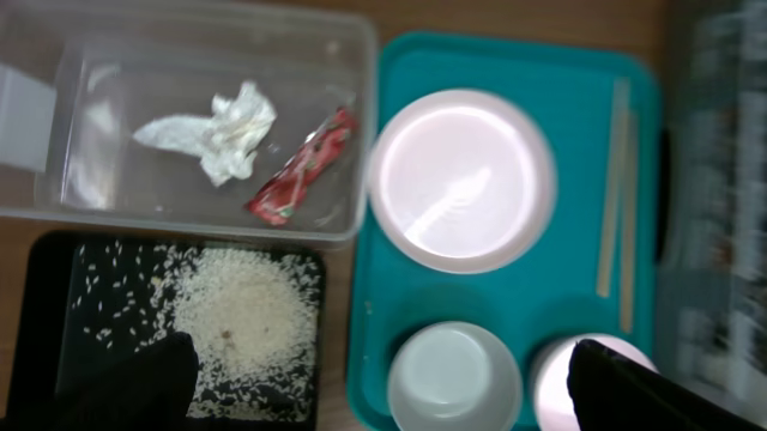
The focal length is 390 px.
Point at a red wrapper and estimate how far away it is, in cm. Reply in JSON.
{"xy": [276, 202], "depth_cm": 38.0}
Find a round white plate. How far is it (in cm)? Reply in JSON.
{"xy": [464, 175], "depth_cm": 40.9}
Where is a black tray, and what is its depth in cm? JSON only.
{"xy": [49, 371], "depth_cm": 37.1}
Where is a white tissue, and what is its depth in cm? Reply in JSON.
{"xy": [219, 138], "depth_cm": 36.0}
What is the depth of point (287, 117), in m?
0.41
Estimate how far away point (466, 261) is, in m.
0.40
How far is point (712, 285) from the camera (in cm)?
34.1
